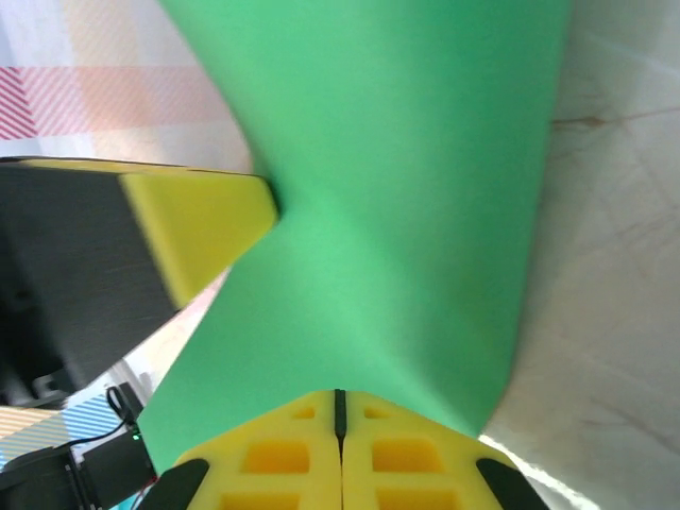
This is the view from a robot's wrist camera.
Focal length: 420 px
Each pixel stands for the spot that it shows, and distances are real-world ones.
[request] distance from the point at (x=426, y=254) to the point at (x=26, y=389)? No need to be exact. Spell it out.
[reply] eleven centimetres
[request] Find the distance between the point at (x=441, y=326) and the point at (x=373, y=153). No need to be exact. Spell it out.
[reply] four centimetres
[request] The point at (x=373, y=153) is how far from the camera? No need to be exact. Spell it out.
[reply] nine centimetres
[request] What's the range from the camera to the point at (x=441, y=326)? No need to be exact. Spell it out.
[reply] nine centimetres
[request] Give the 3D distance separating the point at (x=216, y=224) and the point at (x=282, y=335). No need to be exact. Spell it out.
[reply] five centimetres
